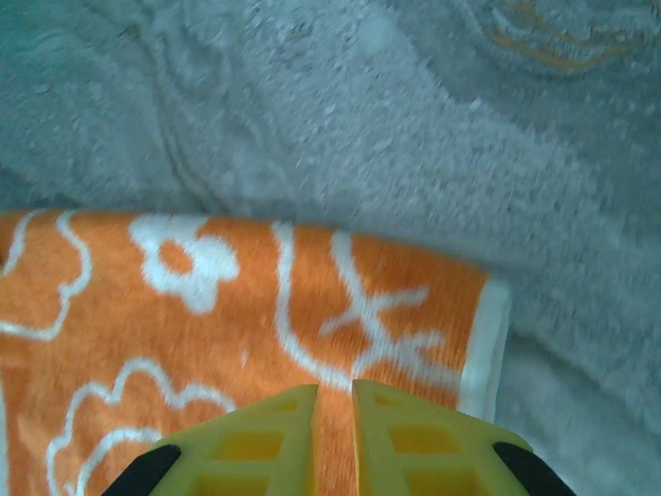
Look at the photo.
Input: Give the 3D distance separating the spot at pixel (x=331, y=333) and the spot at pixel (x=568, y=227).
Output: ~0.073 m
Input: Judging from the image, how far is the spot at pixel (x=529, y=454) from the spot at pixel (x=136, y=169)?
Output: ~0.178 m
Input: Measure the straight-line distance from the spot at pixel (x=176, y=65) to the spot at pixel (x=130, y=321).
Output: ~0.110 m
Input: What's the camera's distance to the spot at pixel (x=331, y=333)?
Output: ~0.123 m
Input: How far is the spot at pixel (x=176, y=65) from where the picture was taken?
Output: ~0.164 m
Input: The spot at pixel (x=340, y=306) — depth?
Output: ~0.121 m
Input: What's the range from the camera to the spot at pixel (x=529, y=454)?
Output: ~0.060 m
